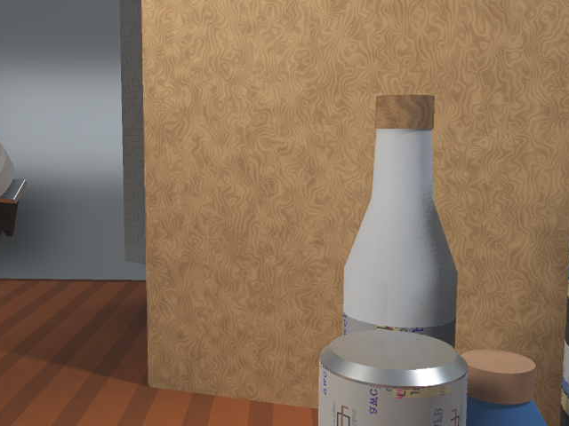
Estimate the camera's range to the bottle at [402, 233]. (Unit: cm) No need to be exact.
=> 34 centimeters.
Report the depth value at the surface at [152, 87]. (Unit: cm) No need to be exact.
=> 52 centimeters.
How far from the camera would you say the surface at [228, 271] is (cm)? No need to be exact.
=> 53 centimeters.
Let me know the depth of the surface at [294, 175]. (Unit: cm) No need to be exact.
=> 50 centimeters.
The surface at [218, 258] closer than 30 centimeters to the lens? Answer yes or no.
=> No.
